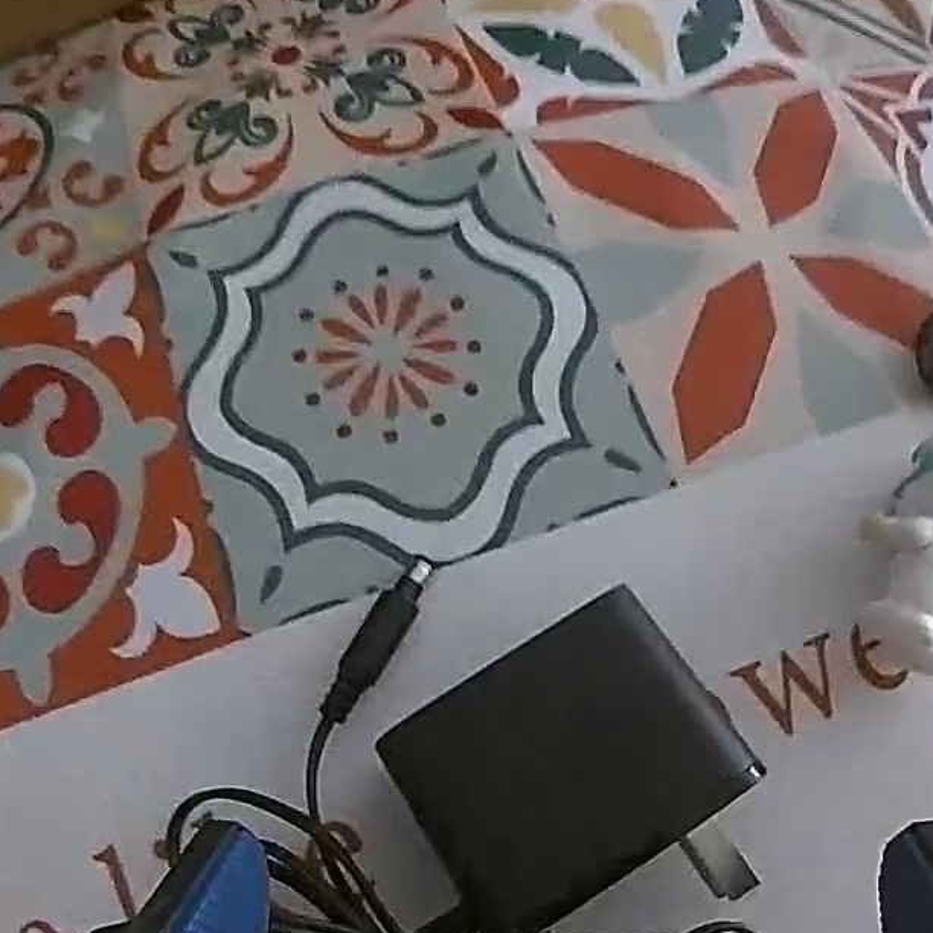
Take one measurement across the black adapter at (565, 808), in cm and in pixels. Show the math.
Real span ≈ 5.2 cm
Edge pixels: (451, 877), (724, 713)
Span in pixels = √((724 − 451)² + (877 − 713)²) = 318 px
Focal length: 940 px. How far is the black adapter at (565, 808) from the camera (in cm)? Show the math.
Depth = focal length × real span / span in pixels = 940 × 5.2 / 318 = 15.4 cm
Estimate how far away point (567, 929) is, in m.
0.166
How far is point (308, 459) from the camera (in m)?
0.184
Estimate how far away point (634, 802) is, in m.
0.147
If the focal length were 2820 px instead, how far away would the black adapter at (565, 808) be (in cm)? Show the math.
Depth = focal length × real span / span in pixels = 2820 × 5.2 / 318 = 46.1 cm
